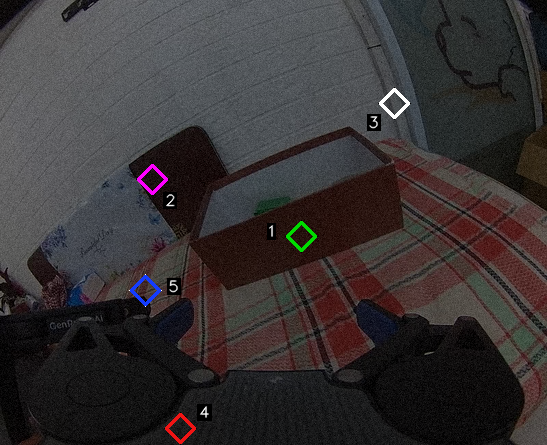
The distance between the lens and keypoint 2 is fifty-five centimetres.
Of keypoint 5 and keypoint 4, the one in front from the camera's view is keypoint 4.
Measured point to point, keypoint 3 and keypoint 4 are seventy-four centimetres apart.
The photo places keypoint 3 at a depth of fifty-six centimetres.
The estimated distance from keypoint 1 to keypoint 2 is forty-four centimetres.
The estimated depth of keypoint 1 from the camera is thirty-two centimetres.
